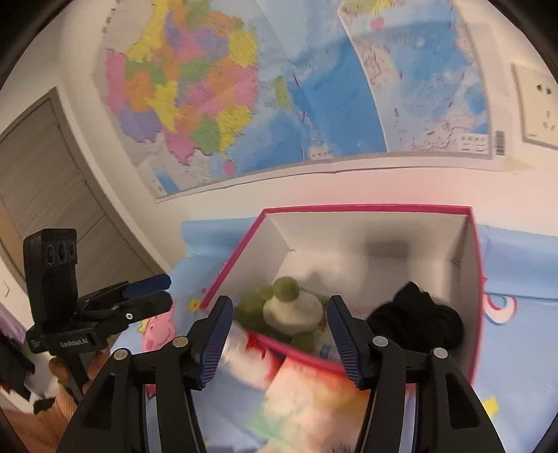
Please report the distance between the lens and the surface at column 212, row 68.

approx. 22.2 cm

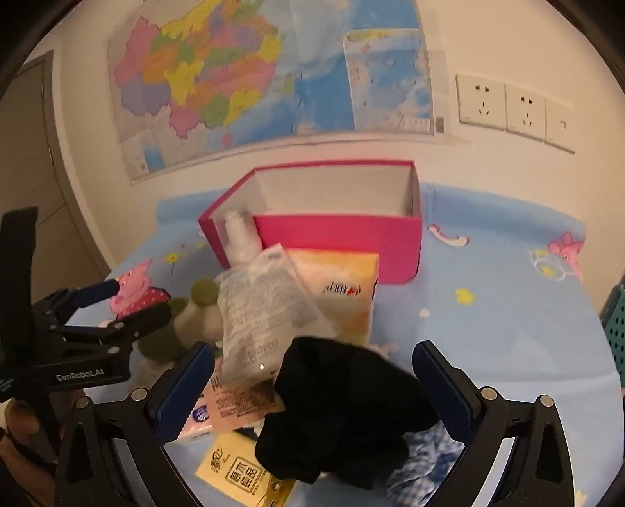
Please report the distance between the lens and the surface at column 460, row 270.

approx. 24.5 cm

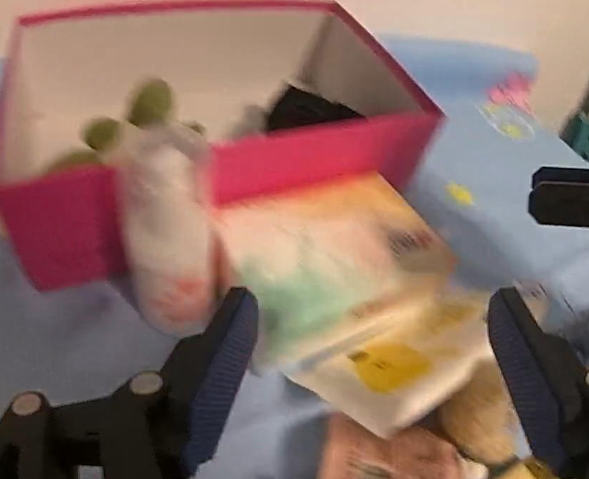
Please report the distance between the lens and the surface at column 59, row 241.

approx. 21.3 cm

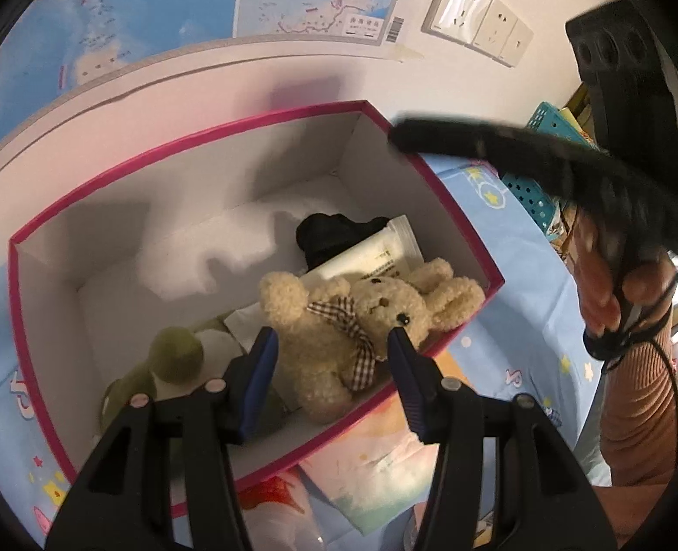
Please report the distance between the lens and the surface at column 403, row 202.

approx. 20.3 cm

